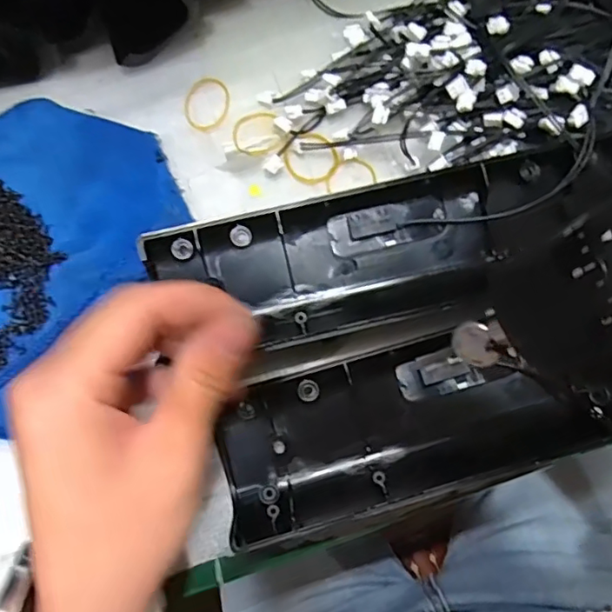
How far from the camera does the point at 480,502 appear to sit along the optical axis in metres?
0.490

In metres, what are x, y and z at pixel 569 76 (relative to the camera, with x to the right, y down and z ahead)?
(0.132, -0.115, 0.279)

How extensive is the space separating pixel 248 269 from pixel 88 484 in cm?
14.6

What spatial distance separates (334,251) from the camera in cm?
29.0

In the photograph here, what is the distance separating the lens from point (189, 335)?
0.619 ft

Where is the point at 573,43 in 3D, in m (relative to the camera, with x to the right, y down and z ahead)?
(0.139, -0.136, 0.289)

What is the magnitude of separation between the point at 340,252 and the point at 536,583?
31.3 cm

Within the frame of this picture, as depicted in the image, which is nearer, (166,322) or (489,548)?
(166,322)

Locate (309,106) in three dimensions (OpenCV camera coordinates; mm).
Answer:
(2, -114, 318)

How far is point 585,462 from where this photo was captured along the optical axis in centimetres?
49.3

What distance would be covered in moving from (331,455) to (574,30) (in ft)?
0.825

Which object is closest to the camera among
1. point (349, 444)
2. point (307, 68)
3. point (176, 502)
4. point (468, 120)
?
point (176, 502)

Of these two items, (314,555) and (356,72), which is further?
(314,555)

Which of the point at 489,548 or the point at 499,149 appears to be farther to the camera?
the point at 489,548

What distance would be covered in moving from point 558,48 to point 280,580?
42.2 centimetres

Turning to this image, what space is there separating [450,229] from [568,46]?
0.113 m

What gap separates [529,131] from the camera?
0.291 m

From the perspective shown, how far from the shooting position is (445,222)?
289 millimetres

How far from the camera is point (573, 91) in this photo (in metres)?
0.281

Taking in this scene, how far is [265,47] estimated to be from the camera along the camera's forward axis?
1.087 feet

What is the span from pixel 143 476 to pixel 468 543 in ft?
1.271

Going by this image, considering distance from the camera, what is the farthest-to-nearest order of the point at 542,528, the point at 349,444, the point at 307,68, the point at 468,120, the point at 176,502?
the point at 542,528 > the point at 307,68 > the point at 468,120 > the point at 349,444 > the point at 176,502

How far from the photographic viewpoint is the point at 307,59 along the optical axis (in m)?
0.331
